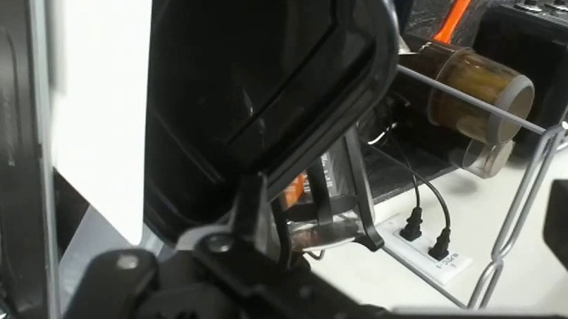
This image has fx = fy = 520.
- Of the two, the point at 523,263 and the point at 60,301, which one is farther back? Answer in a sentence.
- Between the point at 523,263 and the point at 60,301, the one lying at greater depth is the point at 523,263.
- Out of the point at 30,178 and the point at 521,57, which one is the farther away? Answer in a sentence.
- Between the point at 30,178 and the point at 521,57, the one lying at greater depth is the point at 521,57.
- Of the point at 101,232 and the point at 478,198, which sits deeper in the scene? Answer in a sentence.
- Of the point at 101,232 and the point at 478,198, the more remote from the camera is the point at 478,198.
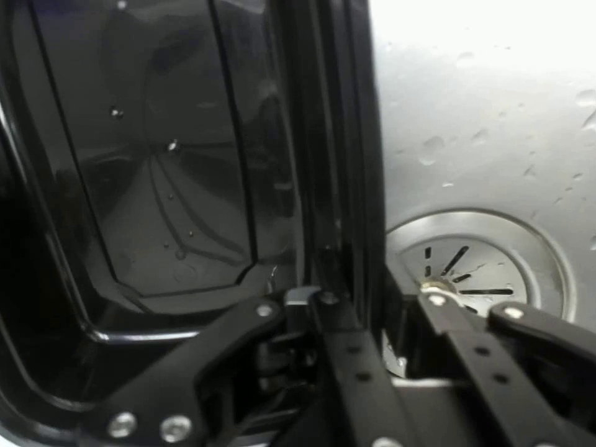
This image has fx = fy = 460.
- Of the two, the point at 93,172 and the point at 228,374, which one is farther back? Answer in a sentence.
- Between the point at 93,172 and the point at 228,374, the one lying at greater depth is the point at 93,172.
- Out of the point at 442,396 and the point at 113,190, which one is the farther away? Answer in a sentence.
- Between the point at 442,396 and the point at 113,190, the one lying at greater depth is the point at 113,190.
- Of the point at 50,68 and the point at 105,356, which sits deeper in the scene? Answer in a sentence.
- Of the point at 50,68 and the point at 105,356, the more remote from the camera is the point at 105,356.
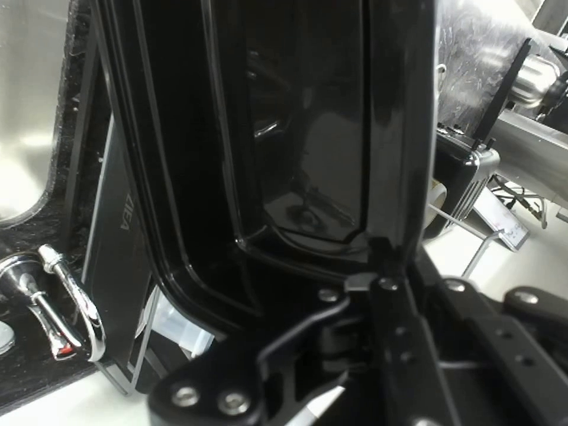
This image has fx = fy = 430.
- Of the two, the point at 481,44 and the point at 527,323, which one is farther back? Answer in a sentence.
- Between the point at 481,44 and the point at 527,323, the one lying at greater depth is the point at 481,44.
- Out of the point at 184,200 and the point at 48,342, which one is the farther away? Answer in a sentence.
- Between the point at 184,200 and the point at 48,342, the one lying at greater depth is the point at 48,342.
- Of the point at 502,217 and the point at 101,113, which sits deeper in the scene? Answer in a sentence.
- Of the point at 502,217 and the point at 101,113, the more remote from the camera is the point at 502,217.
